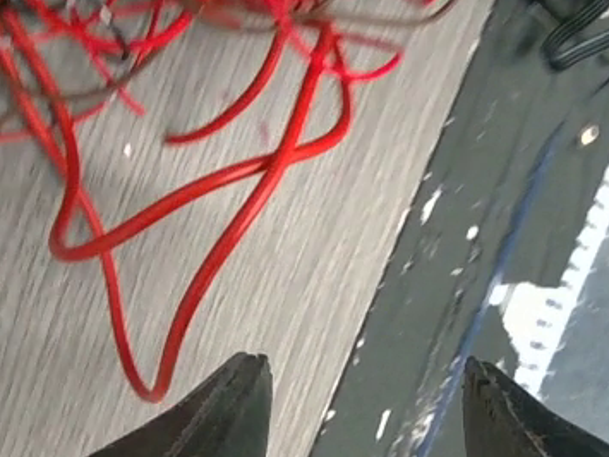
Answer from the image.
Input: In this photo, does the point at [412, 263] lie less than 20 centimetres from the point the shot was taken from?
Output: No.
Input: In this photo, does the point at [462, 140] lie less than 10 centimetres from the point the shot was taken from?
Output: No.
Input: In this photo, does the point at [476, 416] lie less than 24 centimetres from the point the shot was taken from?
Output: Yes.
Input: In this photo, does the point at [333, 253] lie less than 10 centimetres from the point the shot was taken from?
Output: No.
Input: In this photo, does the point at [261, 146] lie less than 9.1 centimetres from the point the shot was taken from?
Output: No.
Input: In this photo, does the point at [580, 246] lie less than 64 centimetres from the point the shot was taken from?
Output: Yes.
